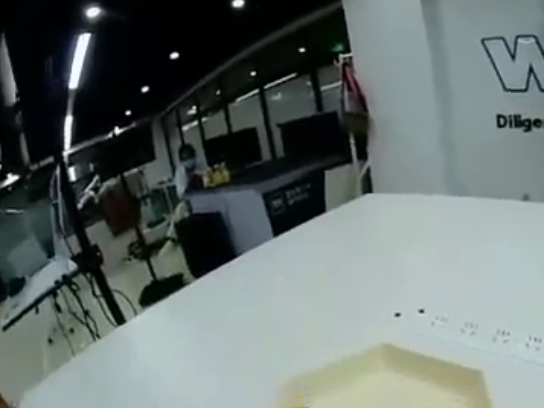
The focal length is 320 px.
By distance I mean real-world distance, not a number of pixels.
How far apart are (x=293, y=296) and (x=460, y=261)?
0.302m

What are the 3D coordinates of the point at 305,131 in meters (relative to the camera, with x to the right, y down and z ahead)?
(0.347, -0.820, 3.579)

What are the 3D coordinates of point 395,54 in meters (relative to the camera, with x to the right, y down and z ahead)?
(0.852, -1.202, 2.177)

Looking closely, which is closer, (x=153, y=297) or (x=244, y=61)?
(x=153, y=297)

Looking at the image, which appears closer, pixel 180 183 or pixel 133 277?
pixel 180 183

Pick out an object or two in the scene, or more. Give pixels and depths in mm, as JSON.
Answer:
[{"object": "tray", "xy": [386, 372], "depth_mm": 286}]

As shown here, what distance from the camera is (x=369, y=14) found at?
222.5cm

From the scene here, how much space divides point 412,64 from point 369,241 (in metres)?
1.994

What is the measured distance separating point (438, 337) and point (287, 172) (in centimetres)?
214.0

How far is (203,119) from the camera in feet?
17.737

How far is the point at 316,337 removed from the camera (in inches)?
15.76

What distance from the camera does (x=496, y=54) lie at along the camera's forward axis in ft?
5.874

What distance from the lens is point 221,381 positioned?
0.363m

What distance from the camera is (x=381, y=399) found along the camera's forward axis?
10.08 inches

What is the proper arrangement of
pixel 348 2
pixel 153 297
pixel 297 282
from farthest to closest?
pixel 153 297
pixel 348 2
pixel 297 282

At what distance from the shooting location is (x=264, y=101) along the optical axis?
4.288m

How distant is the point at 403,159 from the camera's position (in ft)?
7.813

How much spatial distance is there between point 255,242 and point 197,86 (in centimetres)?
351.7
